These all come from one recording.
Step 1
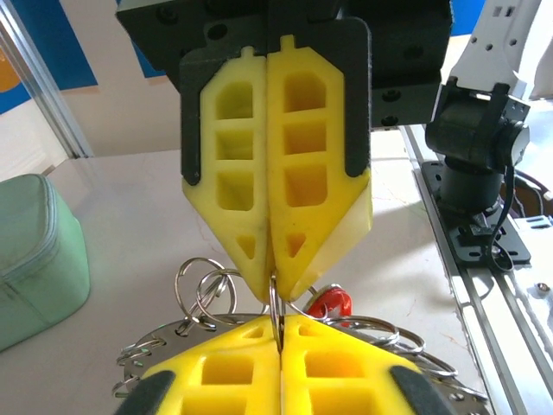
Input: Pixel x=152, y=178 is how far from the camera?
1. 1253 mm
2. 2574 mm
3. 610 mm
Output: 3
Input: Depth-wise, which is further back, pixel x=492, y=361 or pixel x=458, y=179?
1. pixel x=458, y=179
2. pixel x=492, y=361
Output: 1
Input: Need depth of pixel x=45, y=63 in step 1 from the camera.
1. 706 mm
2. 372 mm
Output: 1
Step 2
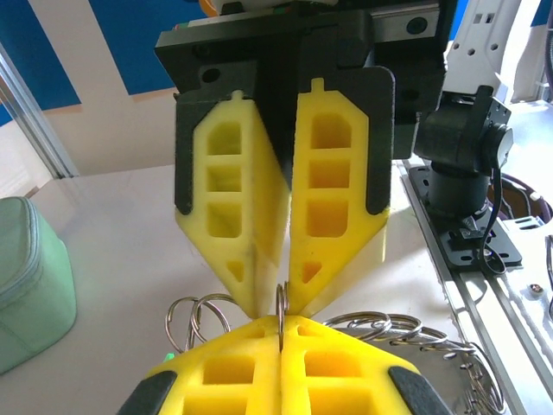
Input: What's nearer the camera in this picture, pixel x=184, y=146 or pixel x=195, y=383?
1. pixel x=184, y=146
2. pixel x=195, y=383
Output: 2
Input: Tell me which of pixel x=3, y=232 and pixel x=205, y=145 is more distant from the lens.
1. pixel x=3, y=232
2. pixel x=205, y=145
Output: 1
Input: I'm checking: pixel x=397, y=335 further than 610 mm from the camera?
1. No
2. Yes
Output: 1
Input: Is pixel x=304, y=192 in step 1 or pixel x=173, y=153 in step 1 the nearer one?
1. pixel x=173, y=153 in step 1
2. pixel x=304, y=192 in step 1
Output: 2
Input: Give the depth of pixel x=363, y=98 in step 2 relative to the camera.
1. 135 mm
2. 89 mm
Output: 2
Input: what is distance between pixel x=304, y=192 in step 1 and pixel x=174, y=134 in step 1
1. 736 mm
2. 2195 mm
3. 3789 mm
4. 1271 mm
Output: 1
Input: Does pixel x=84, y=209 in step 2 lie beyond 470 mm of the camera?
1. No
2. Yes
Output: 2
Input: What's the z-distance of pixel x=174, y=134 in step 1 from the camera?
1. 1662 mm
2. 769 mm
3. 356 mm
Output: 2
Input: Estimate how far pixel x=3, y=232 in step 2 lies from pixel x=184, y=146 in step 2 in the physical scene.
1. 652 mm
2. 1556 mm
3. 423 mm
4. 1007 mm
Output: 3
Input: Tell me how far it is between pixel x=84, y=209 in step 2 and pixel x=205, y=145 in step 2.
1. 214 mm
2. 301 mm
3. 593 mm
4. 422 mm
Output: 3
